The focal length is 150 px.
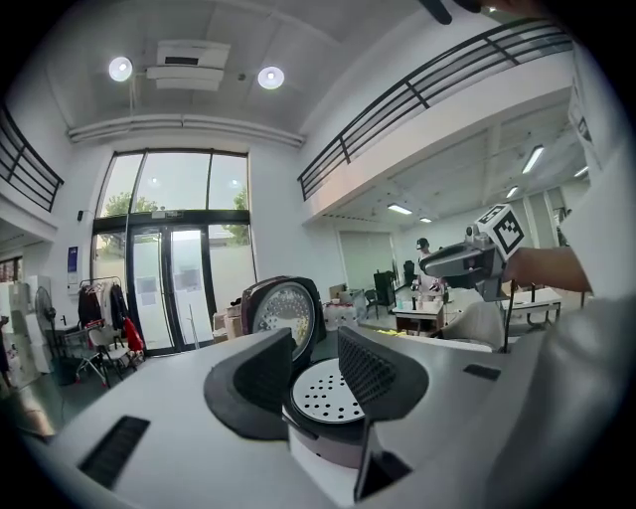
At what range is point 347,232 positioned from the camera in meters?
4.57

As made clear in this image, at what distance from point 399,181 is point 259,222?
3041 millimetres

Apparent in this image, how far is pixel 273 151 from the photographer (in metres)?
3.57

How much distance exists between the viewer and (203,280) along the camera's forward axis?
247.7 cm

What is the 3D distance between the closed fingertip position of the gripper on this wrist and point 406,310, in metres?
2.16

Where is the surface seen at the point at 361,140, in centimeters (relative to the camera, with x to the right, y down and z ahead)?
(85.3, -206.7, 225.5)

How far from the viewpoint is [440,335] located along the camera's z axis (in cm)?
82.5

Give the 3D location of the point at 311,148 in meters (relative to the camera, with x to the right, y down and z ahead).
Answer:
(-0.061, -2.811, 3.469)

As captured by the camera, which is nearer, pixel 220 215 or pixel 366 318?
pixel 220 215

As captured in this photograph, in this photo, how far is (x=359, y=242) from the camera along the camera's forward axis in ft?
15.80

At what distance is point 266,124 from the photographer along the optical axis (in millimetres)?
3348

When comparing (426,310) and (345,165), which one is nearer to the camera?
(426,310)

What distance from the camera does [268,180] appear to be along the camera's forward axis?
132.91 inches

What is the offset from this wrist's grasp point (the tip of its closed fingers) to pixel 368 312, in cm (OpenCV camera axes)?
(155.1, 160.2, 390.9)

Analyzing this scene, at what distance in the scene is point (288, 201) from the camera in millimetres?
3564

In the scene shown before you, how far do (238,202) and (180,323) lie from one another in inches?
110.95

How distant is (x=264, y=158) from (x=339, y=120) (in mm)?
2041

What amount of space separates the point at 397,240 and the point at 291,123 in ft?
19.66

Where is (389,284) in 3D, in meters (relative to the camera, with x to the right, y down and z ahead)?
(2.280, 0.902, 4.233)

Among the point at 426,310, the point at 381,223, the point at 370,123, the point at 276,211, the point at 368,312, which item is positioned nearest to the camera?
the point at 426,310

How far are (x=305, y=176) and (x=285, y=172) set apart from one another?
1.797 ft

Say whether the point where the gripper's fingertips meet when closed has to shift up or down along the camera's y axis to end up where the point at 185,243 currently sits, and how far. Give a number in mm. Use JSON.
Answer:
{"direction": "up", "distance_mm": 289}

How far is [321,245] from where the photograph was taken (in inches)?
153.81

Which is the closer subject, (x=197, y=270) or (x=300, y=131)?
(x=197, y=270)

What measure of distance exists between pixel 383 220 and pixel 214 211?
5416 millimetres

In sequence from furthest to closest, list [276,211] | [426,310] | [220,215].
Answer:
[276,211]
[220,215]
[426,310]

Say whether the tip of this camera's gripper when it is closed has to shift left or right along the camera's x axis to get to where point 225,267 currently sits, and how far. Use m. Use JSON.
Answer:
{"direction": "left", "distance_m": 1.816}
